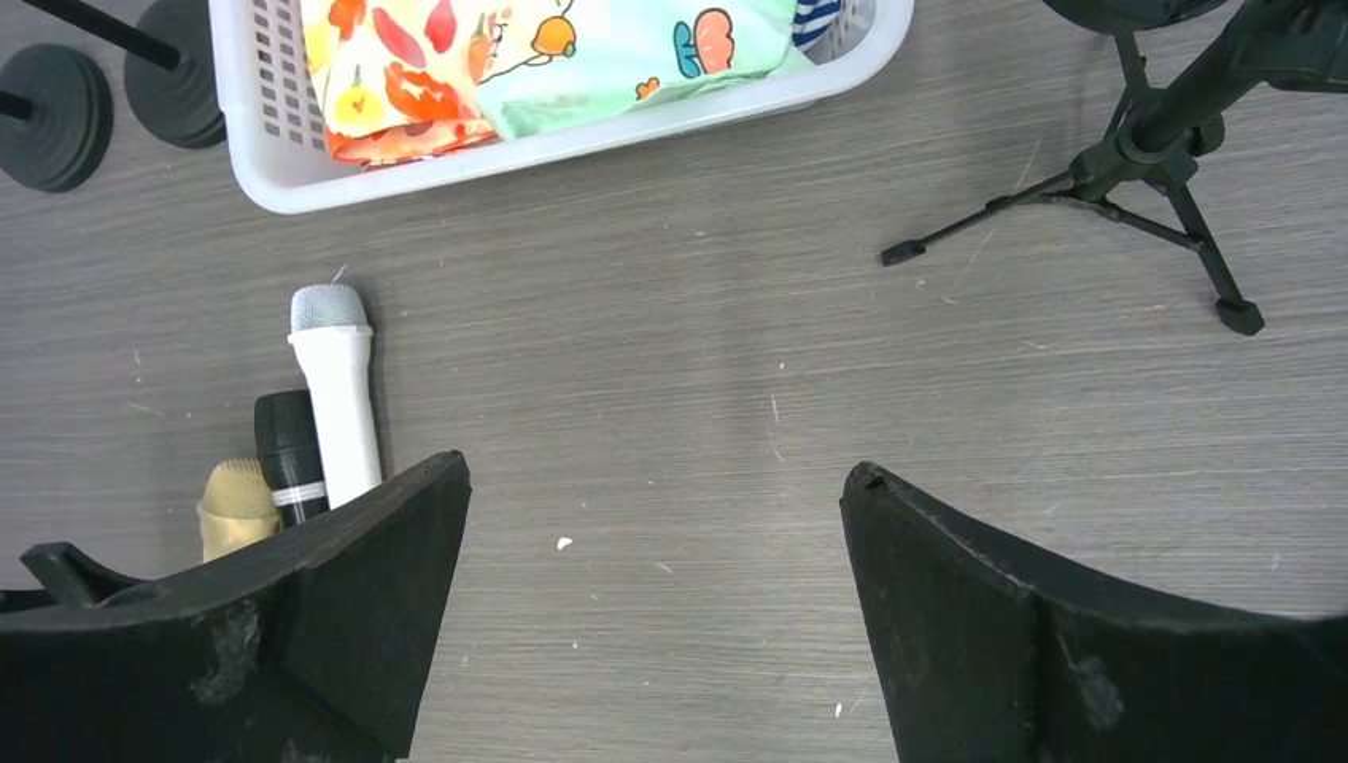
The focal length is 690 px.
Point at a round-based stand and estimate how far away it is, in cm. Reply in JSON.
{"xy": [53, 143], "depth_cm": 51.5}
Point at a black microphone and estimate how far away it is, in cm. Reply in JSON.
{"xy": [283, 412], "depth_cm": 43.5}
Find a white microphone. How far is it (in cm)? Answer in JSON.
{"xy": [329, 329], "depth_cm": 41.8}
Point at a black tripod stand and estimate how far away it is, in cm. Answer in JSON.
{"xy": [1280, 46], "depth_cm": 17.2}
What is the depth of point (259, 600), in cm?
7.5
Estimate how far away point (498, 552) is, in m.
0.435
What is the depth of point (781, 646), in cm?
38.9
